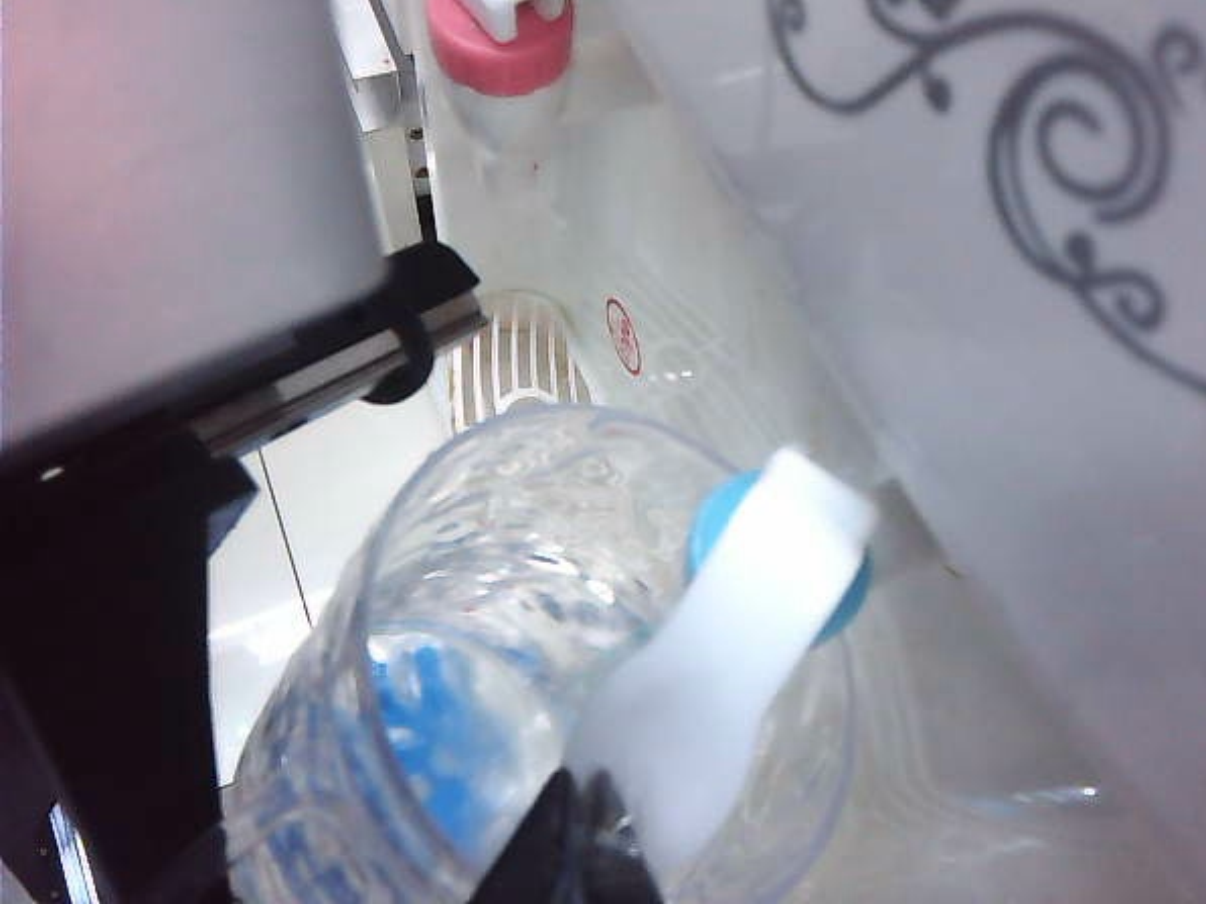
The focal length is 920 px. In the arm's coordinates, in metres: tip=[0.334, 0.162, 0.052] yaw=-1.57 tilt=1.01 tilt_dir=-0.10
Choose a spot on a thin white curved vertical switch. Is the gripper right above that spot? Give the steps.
Thin white curved vertical switch: at (709, 690)
Spot straight below the gripper: (573, 773)
Gap right in the image ≈ 0.013 m
Gap up in the image ≈ 0.007 m
Image right, in the arm's axes = (cos(yaw), sin(yaw)) = (cos(-1.57), sin(-1.57)) = (0.001, -1.000)
Image up, in the arm's axes = (-sin(yaw), cos(yaw)) = (1.000, 0.001)
Move = gap right · image right + gap up · image up = 0.013 · (0.001, -1.000) + 0.007 · (1.000, 0.001) = (0.007, -0.013) m
New position = tip + move = (0.334, 0.162) + (0.007, -0.013) = (0.341, 0.149) m
Length of the move = √(0.007² + (-0.013)²) = 0.015 m
Lined up (within 0.02 m)? 0.015 < 0.02, so yes
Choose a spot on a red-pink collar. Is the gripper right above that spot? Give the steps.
Red-pink collar: at (502, 35)
Spot straight below the gripper: (573, 773)
Gap right in the image ≈ -0.018 m
Gap up in the image ≈ 0.113 m
Image right, in the arm's axes = (cos(yaw), sin(yaw)) = (cos(-1.57), sin(-1.57)) = (0.001, -1.000)
Image up, in the arm's axes = (-sin(yaw), cos(yaw)) = (1.000, 0.001)
Move = gap right · image right + gap up · image up = -0.018 · (0.001, -1.000) + 0.113 · (1.000, 0.001) = (0.113, 0.018) m
New position = tip + move = (0.334, 0.162) + (0.113, 0.018) = (0.447, 0.180) m
Length of the move = √(0.113² + 0.018²) = 0.114 m
Lined up (within 0.02 m)? 0.114 ≥ 0.02, so no
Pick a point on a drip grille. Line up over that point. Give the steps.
Drip grille: at (506, 348)
Spot straight below the gripper: (573, 773)
Gap right in the image ≈ -0.022 m
Gap up in the image ≈ 0.169 m
Image right, in the arm's axes = (cos(yaw), sin(yaw)) = (cos(-1.57), sin(-1.57)) = (0.001, -1.000)
Image up, in the arm's axes = (-sin(yaw), cos(yaw)) = (1.000, 0.001)
Move = gap right · image right + gap up · image up = -0.022 · (0.001, -1.000) + 0.169 · (1.000, 0.001) = (0.169, 0.022) m
New position = tip + move = (0.334, 0.162) + (0.169, 0.022) = (0.503, 0.184) m
Length of the move = √(0.169² + 0.022²) = 0.170 m
Already lined up (within 0.02 m)? 0.170 ≥ 0.02, so no
